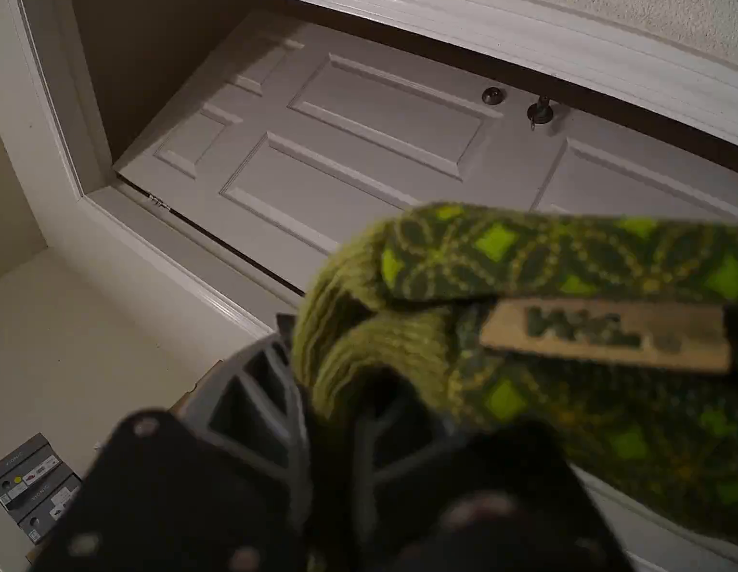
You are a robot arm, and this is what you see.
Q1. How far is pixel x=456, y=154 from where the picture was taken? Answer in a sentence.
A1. The distance from the camera to pixel x=456, y=154 comes out to 124 cm.

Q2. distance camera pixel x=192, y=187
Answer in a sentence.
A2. Relative to the camera, pixel x=192, y=187 sits at a depth of 134 cm.

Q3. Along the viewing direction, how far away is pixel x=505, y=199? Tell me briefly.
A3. Pixel x=505, y=199 sits 118 cm from the camera.

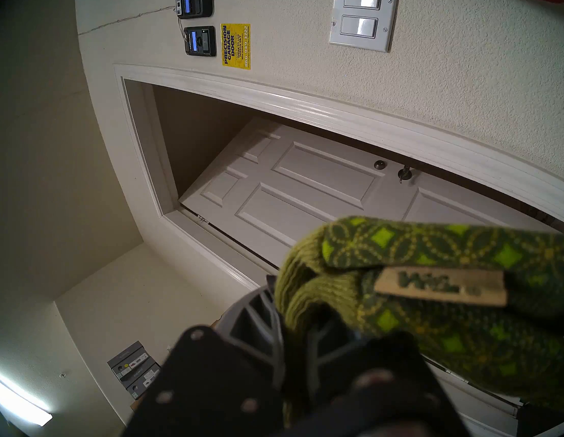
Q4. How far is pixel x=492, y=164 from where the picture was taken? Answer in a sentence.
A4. The distance from the camera to pixel x=492, y=164 comes out to 34 cm.

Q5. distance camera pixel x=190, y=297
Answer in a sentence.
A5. Relative to the camera, pixel x=190, y=297 sits at a depth of 175 cm.

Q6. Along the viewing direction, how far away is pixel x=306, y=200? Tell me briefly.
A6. Pixel x=306, y=200 sits 130 cm from the camera.

